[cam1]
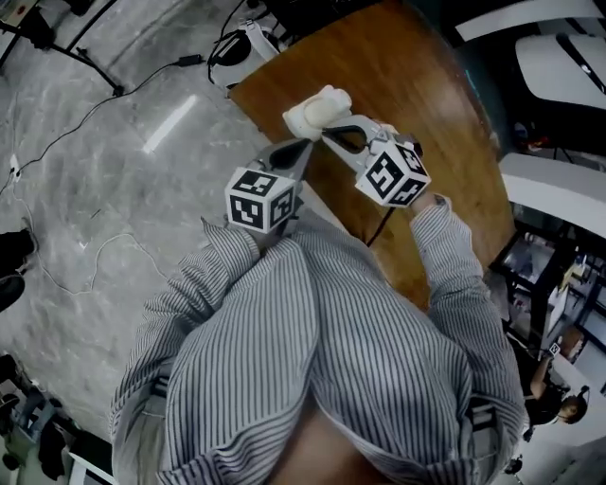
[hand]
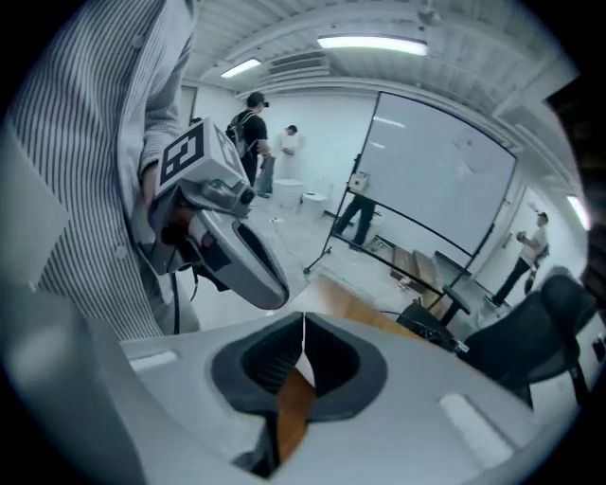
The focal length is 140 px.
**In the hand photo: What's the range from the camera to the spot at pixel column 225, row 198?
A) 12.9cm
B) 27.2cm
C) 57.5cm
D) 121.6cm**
A

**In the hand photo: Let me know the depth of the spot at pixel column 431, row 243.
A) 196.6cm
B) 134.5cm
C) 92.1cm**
A

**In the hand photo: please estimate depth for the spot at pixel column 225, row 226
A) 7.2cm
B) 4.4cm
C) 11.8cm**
C

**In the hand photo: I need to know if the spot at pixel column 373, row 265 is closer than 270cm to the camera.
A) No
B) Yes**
B

